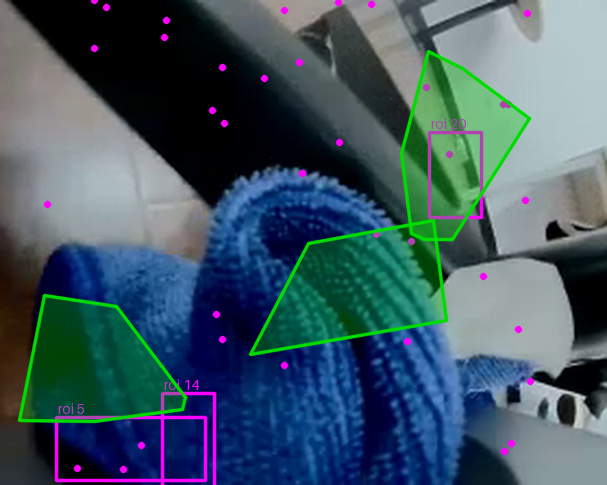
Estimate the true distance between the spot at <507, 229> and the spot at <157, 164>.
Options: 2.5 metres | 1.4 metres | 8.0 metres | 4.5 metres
2.5 metres
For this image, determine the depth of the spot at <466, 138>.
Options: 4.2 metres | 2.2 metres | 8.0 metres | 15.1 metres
2.2 metres
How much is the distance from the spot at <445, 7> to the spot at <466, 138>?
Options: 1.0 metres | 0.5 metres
1.0 metres
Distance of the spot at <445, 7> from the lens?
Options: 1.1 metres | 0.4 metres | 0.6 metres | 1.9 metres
1.9 metres
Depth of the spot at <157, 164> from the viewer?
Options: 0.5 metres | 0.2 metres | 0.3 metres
0.2 metres
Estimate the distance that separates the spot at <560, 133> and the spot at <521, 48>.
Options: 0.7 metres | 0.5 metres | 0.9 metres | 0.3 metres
0.7 metres
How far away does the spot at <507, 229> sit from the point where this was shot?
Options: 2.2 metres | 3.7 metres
2.2 metres
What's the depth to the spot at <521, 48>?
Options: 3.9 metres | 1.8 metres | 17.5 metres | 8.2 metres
1.8 metres
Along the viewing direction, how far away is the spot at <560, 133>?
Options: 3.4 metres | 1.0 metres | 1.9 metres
1.9 metres
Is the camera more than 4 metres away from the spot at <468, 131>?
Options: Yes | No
No
